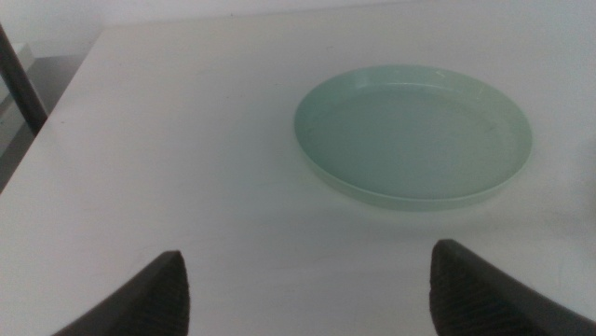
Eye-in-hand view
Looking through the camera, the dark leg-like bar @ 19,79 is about 38.3 centimeters away.
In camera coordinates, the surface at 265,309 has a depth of 24.7 centimeters.
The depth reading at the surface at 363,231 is 28.9 centimeters.
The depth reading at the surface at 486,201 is 30.3 centimeters.
